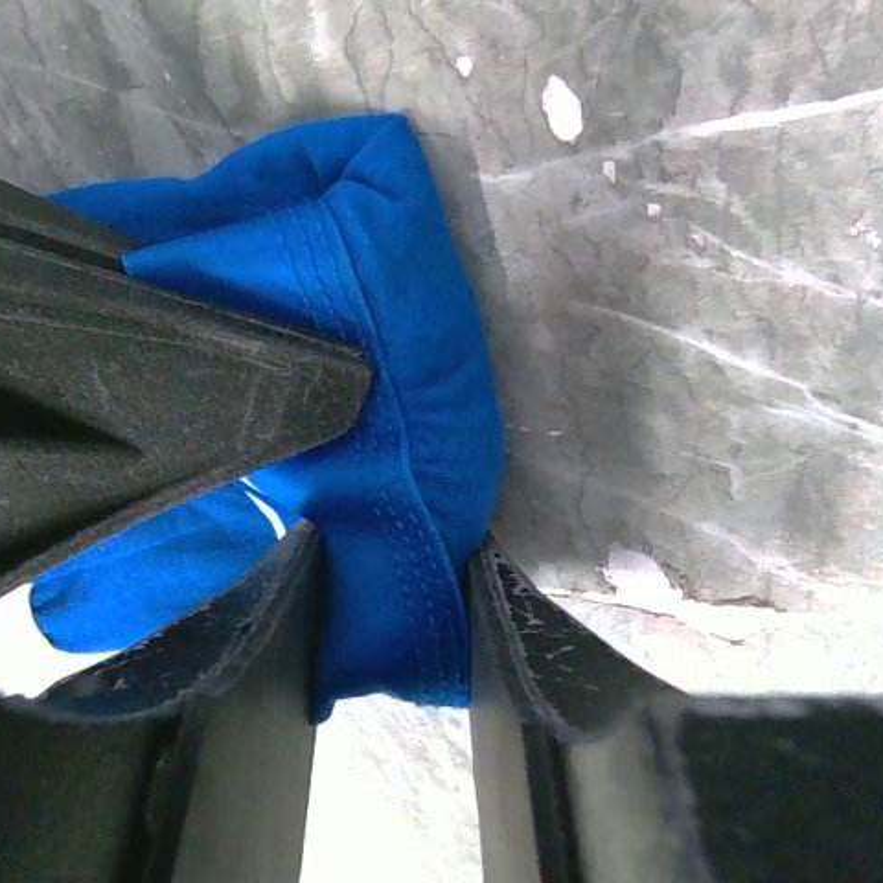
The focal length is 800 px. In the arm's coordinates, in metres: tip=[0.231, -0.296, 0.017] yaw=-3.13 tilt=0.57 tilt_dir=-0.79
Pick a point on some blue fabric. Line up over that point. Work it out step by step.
Blue fabric: pixel (302, 238)
Going straight down, the gripper lands at: (420, 517)
Offset right in the picture ≈ -0.008 m
Offset up in the picture ≈ 0.059 m
Picture right, in the arm's axes = (cos(yaw), sin(yaw)) = (cos(-3.13), sin(-3.13)) = (-1.000, -0.012)
Picture up, in the arm's axes = (-sin(yaw), cos(yaw)) = (0.012, -1.000)
Move = offset right × picture right + offset up × picture up = -0.008 × (-1.000, -0.012) + 0.059 × (0.012, -1.000) = (0.009, -0.059) m
New position = tip + move = (0.231, -0.296) + (0.009, -0.059) = (0.240, -0.355) m
Length of the move = √(0.009² + (-0.059)²) = 0.060 m
Lined up before the move (within 0.02 m)? 0.060 ≥ 0.02, so no
